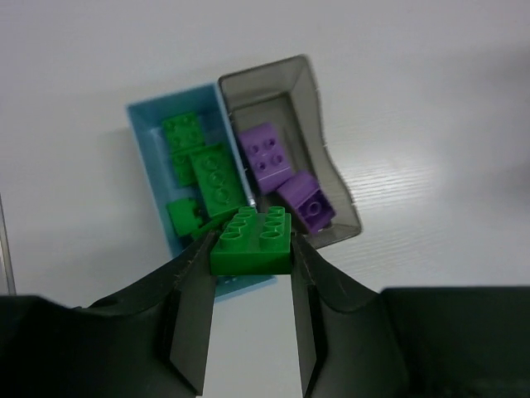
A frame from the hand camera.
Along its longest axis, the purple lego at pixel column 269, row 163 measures 5.9 centimeters.
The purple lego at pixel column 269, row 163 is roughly 3.3 centimeters across.
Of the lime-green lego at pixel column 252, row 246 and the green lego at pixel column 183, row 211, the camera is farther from the green lego.
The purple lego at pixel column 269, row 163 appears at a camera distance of 29.0 centimeters.
